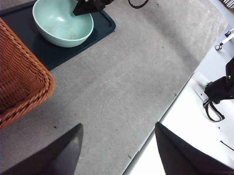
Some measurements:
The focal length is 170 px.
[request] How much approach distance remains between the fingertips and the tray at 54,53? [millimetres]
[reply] Close to 264 mm.
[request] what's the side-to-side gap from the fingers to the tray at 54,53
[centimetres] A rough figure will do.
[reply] Maybe 14 cm left.
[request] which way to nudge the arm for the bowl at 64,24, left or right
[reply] I'd say left.
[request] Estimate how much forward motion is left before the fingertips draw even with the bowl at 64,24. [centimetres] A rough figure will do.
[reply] Approximately 32 cm.
